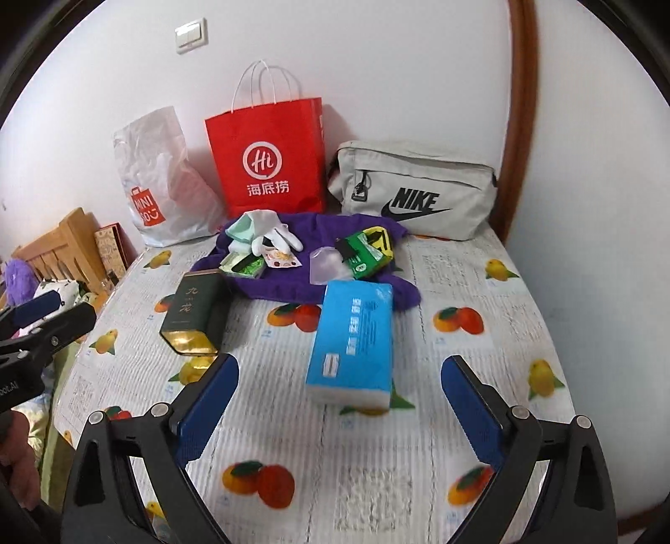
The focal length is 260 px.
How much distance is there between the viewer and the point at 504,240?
65.9 centimetres

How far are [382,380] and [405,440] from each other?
82 mm

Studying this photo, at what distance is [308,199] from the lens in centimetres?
53.6

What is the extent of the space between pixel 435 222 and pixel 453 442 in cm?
40.4

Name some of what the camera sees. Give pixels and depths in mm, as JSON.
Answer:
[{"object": "grey Nike pouch", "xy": [414, 193], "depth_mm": 467}, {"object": "red paper bag", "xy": [268, 159], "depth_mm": 468}, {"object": "white Miniso plastic bag", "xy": [159, 184], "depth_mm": 406}, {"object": "green packet", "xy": [369, 253], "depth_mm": 394}, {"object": "blue tissue pack", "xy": [354, 339], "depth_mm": 276}, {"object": "dark green tin", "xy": [194, 314], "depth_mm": 304}]

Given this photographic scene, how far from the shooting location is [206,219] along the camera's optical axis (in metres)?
0.528

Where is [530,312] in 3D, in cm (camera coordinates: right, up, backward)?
(33.1, -4.9, -35.8)

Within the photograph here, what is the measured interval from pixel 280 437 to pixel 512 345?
1.122ft

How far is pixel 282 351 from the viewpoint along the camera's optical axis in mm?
339

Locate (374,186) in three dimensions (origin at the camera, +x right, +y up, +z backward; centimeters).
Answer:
(6.8, 19.4, -48.0)

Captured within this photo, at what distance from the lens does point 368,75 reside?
438mm

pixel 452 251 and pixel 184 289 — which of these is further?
pixel 452 251

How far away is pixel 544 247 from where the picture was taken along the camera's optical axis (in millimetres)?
479

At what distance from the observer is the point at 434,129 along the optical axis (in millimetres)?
519

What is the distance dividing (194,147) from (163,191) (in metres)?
0.209

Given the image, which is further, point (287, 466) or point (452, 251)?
point (452, 251)

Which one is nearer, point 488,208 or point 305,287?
point 305,287

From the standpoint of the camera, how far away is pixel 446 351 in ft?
1.059
